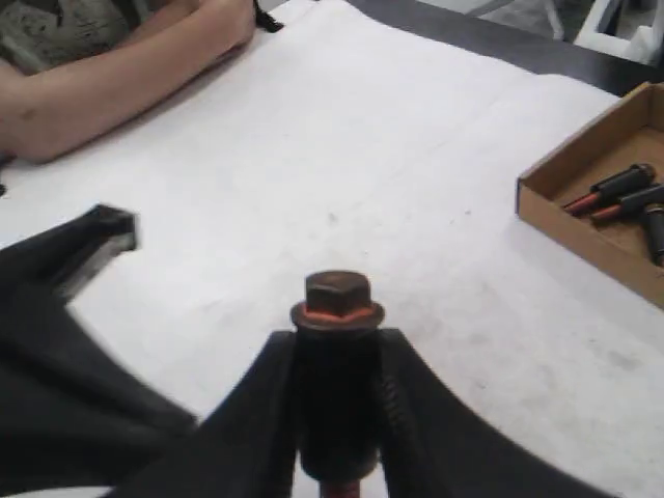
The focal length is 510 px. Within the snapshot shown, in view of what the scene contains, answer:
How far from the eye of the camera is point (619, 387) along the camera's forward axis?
304 millimetres

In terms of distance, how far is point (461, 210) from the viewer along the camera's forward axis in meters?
0.421

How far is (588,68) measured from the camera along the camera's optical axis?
1.674ft

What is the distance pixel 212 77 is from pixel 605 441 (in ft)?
1.859

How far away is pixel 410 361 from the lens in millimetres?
99

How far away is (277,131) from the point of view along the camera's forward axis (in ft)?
1.789

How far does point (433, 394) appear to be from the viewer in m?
0.087

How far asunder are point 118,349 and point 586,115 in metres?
0.446

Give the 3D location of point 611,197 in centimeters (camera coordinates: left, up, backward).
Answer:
(-20.7, 2.2, -38.6)

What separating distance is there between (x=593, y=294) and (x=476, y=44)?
1.129 ft

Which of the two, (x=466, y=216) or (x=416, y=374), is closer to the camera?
(x=416, y=374)

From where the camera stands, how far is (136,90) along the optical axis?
23.09 inches

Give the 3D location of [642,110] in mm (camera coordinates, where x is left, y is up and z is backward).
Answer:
(-257, 97, -429)

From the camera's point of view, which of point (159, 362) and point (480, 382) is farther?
point (159, 362)

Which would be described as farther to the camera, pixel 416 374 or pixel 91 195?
pixel 91 195

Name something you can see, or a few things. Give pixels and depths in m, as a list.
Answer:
- black sleeve (334, 410): 0.105 m

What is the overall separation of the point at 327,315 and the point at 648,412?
27.3 centimetres

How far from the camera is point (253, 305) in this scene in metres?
0.397
